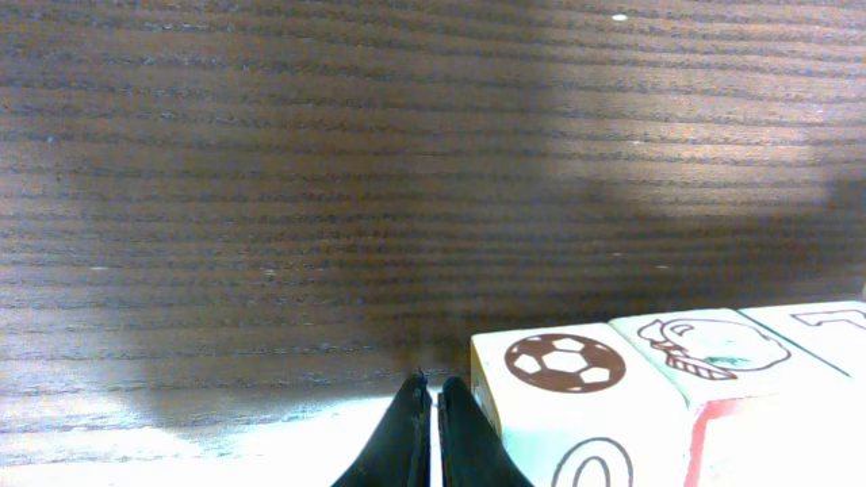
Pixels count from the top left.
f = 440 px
Which way to the block @ column 585, row 410 from the tool tip, left or right? Answer: Right, judging by the image.
